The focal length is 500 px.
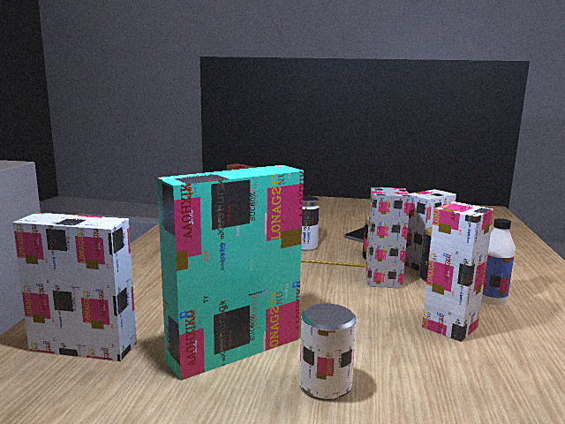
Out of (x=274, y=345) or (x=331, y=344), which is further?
(x=274, y=345)

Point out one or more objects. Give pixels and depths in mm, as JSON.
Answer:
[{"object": "bottle", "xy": [499, 264], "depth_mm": 940}, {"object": "jar", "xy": [310, 223], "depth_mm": 1216}, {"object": "box", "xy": [77, 284], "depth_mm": 725}]

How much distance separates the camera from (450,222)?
79.7 cm

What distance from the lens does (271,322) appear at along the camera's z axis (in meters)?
0.78

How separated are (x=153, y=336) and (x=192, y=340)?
0.15 m

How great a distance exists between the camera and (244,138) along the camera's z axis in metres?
1.80

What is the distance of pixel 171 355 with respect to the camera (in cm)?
72.1

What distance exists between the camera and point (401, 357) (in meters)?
0.77

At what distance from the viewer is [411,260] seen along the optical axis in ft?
3.73

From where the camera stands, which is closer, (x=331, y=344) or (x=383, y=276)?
(x=331, y=344)

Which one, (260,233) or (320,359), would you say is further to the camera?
(260,233)

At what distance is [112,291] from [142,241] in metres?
0.58

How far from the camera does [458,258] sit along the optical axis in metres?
0.80

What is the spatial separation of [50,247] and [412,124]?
1.30m

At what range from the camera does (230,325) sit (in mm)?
733

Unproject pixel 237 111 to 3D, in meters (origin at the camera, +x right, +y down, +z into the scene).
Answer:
(-0.160, -0.360, 1.781)

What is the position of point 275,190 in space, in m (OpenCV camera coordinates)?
(-0.010, -0.032, 0.724)

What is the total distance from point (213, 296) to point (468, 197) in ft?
4.21
